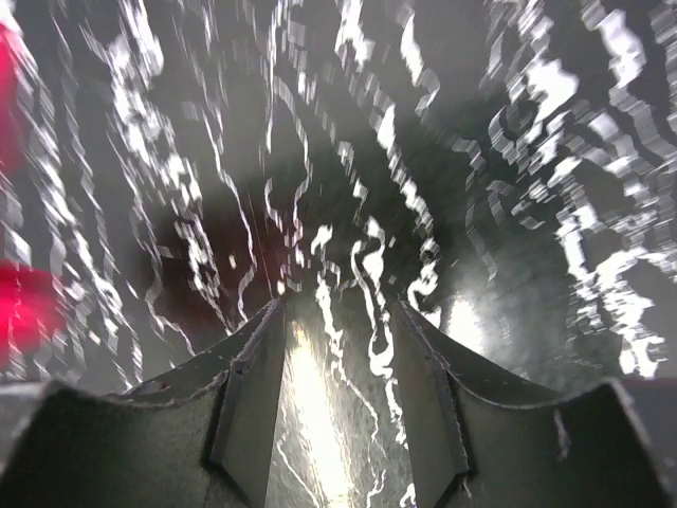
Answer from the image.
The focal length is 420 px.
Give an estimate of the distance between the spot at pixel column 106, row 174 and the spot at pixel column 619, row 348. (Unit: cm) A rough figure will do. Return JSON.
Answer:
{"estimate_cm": 46}
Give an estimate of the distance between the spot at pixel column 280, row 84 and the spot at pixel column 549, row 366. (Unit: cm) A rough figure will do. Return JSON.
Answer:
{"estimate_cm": 31}
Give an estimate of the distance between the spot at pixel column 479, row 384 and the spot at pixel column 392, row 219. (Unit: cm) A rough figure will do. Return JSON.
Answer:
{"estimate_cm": 26}
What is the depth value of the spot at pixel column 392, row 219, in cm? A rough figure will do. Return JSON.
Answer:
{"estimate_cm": 33}
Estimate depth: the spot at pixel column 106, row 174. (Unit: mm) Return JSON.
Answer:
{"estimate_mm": 390}
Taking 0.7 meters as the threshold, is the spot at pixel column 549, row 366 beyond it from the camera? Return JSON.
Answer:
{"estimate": false}
